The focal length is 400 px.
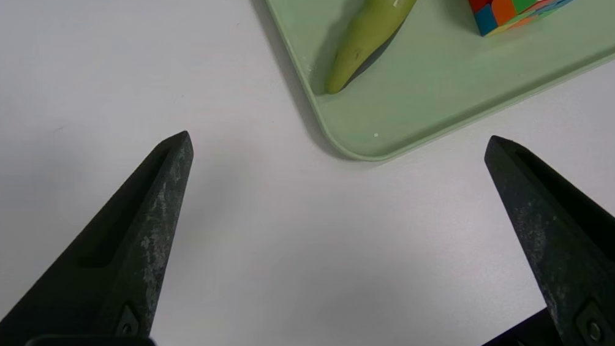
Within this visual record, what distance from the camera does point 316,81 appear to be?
0.838 feet

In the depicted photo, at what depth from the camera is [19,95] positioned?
22.8cm

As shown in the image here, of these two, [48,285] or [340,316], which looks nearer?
[48,285]

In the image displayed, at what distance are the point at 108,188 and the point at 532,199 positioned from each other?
0.221m

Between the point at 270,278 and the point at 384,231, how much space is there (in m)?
0.080

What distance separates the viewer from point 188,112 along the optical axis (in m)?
0.244

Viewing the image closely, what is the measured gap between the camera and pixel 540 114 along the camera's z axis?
287 mm

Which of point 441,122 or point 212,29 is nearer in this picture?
point 212,29

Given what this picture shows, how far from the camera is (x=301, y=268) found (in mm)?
250

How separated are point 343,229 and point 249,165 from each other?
0.240 feet

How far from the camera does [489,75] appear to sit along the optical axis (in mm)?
279

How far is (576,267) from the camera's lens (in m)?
0.082

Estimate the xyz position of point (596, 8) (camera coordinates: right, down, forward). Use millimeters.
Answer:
(225, -128, 299)

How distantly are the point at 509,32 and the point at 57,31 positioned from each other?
0.303 meters

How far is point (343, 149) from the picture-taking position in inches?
9.71

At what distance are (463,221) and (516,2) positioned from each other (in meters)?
0.145

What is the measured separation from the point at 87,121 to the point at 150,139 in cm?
3.8

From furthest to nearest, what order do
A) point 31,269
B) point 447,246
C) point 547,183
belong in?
point 447,246 → point 31,269 → point 547,183

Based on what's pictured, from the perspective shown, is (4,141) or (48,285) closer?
(48,285)

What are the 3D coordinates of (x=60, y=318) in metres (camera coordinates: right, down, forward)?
(-0.040, 0.024, 0.064)

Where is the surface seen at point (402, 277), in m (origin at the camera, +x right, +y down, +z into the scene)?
(0.063, 0.068, 0.262)

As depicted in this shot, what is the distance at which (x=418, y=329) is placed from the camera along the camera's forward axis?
26.2cm

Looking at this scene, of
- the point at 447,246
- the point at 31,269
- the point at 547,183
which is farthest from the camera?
the point at 447,246
